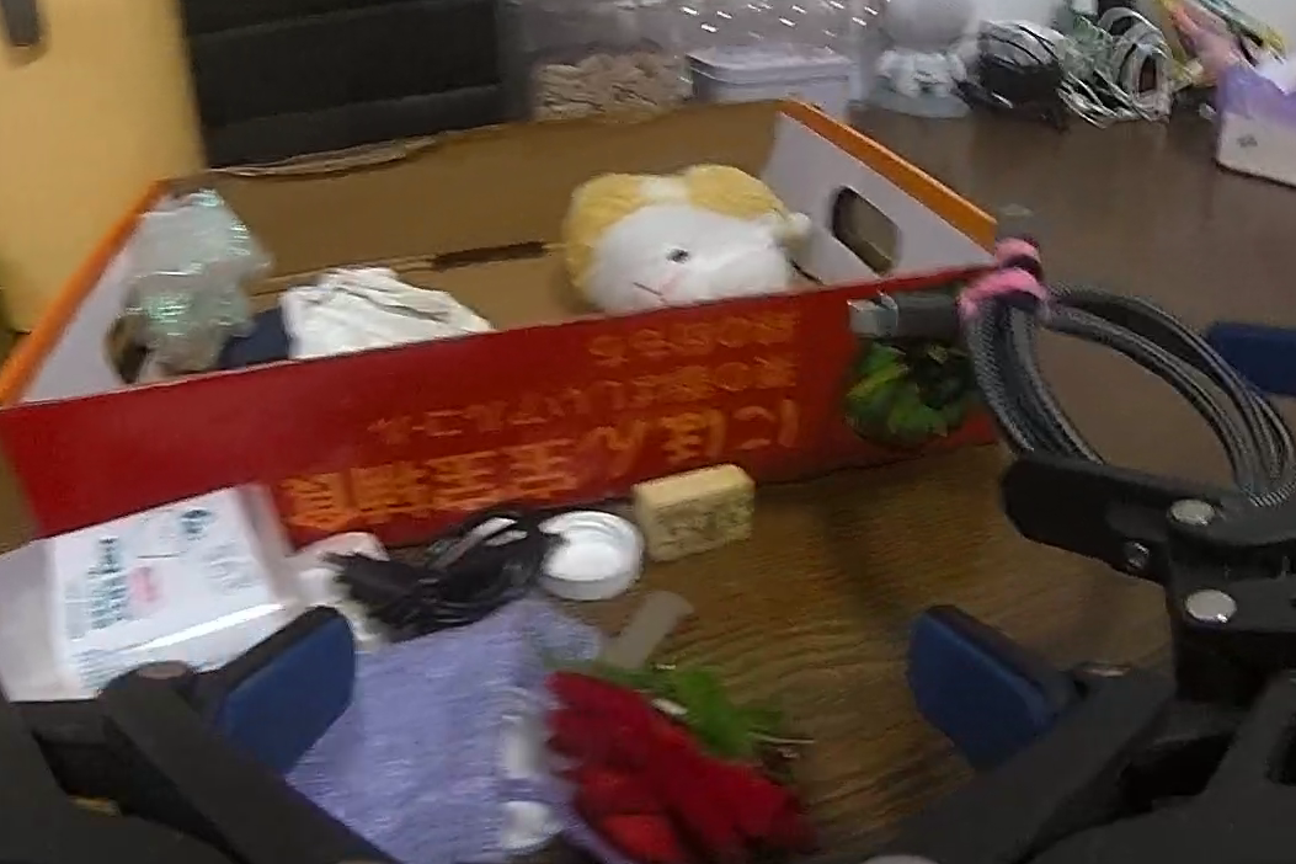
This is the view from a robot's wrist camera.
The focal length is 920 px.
1. Which way would a fan aimed from the yellow jug at the plush toy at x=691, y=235 push the air, left or right as seen by the camera?
(1) left
(2) right
(2)
2. Which side should I shove the yellow jug from, left or right, so it slides out of the frame across the more distant side edge?
(1) left
(2) right
(1)
